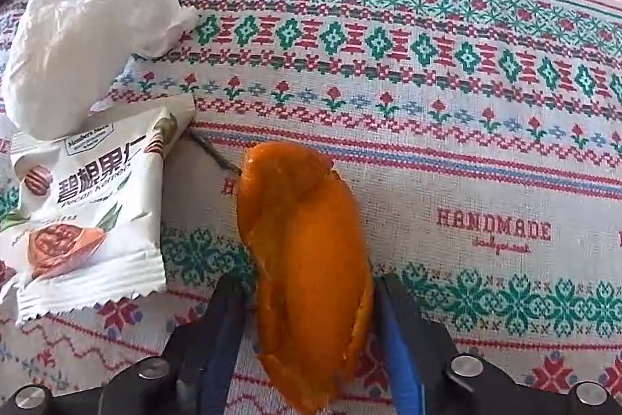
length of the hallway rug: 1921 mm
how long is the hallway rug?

the hallway rug is 1921 mm long.

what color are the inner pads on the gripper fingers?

the inner pads on the gripper fingers are blue.

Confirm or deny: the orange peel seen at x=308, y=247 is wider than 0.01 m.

yep

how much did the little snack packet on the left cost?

i can't tell what the packet cost from a photo.

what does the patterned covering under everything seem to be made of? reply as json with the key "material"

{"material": "woven fabric"}

